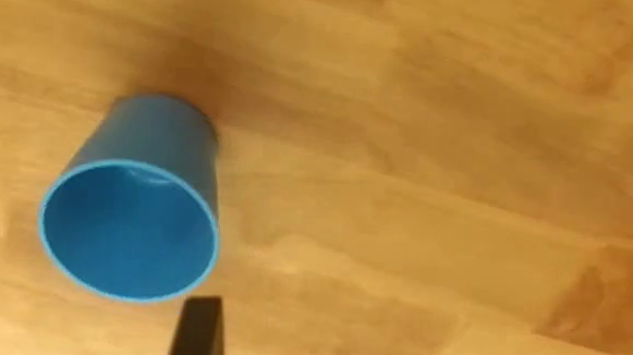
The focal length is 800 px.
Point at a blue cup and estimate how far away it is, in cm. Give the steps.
Position in the image: (130, 212)
Edges: (129, 97), (129, 301)
Apparent size = 301 − 97 = 204 px
Real size ≈ 9.9 cm
Depth = focal length × real size ÷ apparent size = 800 × 9.9 ÷ 204 = 38.8 cm
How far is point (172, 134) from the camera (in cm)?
35.7
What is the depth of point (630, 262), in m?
0.456
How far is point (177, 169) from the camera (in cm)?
33.0
